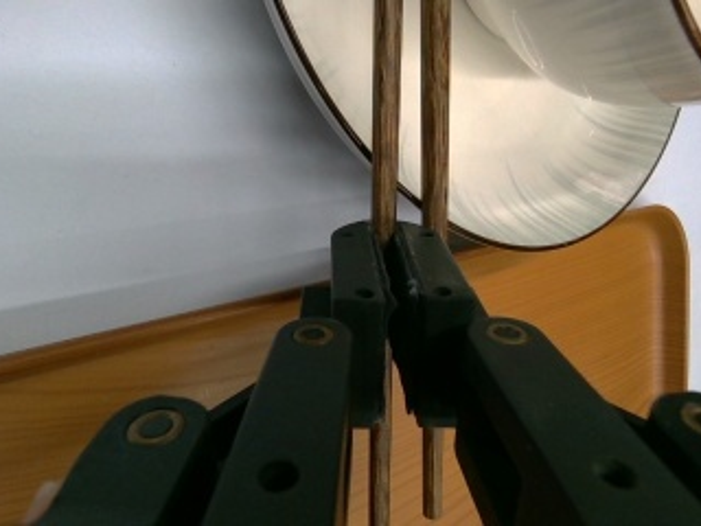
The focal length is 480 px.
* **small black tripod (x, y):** Can't see any small black tripod.
* **more distant of point (338,356) / point (327,176):** Point (327,176).
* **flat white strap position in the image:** No flat white strap in view.
